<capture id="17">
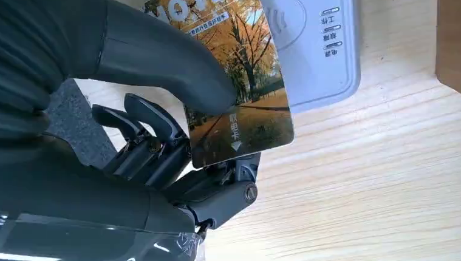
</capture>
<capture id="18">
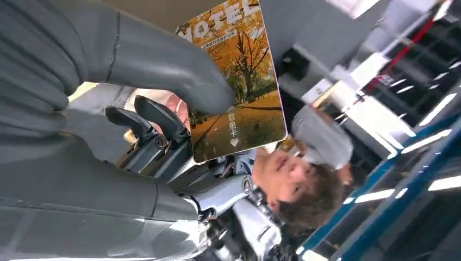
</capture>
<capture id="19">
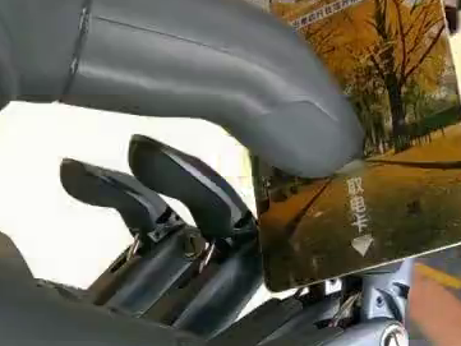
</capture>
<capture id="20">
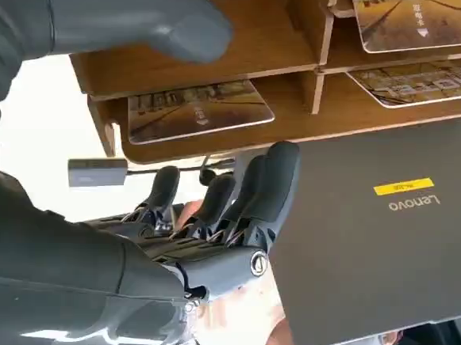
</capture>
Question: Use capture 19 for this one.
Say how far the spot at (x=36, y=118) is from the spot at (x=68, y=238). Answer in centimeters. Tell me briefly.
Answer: The distance is about 7.9 centimeters.

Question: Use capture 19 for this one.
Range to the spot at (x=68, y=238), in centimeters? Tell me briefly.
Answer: 35.7 centimeters, roughly.

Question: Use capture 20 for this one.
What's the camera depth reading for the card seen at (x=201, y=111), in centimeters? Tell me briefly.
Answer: Somewhere near 13.7 centimeters.

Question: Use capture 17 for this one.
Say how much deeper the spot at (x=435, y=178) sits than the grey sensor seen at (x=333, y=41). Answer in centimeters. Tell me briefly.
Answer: Looks like 6.9 centimeters.

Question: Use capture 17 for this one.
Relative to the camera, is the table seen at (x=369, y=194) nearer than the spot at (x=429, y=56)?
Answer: no

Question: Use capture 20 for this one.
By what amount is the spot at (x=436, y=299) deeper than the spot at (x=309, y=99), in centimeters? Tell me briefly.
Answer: My estimate is 15.0 centimeters.

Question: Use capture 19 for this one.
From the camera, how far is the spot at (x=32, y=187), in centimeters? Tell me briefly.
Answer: Depth: 33.1 centimeters.

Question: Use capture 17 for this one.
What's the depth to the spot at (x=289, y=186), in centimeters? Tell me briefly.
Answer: The depth is 22.5 centimeters.

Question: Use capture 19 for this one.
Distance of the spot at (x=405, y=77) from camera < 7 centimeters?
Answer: no

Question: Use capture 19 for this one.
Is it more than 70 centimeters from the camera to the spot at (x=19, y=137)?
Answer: no

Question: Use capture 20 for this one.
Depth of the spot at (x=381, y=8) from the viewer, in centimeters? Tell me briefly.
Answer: Looks like 13.9 centimeters.

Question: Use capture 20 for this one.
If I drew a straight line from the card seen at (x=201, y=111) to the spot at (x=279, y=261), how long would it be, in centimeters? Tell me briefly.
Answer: Straight line: 25.0 centimeters.

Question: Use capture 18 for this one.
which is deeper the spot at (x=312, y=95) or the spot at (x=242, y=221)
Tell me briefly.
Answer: The spot at (x=312, y=95) is further away.

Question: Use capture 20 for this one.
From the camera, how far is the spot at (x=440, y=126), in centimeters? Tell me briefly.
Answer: 46.8 centimeters.

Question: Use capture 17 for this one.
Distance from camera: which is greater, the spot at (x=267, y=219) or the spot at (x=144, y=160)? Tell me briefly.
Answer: The spot at (x=267, y=219) is the farther one.

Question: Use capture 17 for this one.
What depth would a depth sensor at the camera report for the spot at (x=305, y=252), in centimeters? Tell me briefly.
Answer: Roughly 26.6 centimeters.

